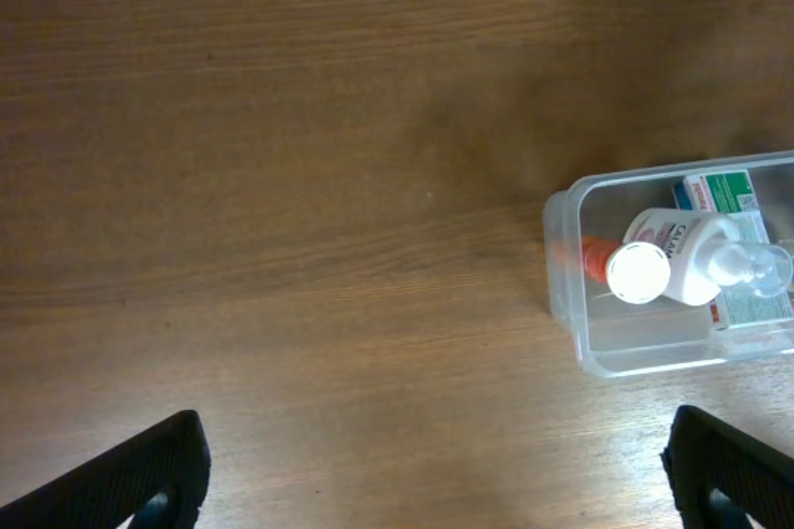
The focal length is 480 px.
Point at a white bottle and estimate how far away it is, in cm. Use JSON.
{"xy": [716, 262], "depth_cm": 28.1}
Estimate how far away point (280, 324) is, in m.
0.393
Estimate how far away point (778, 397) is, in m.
0.431
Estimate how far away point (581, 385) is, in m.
0.417
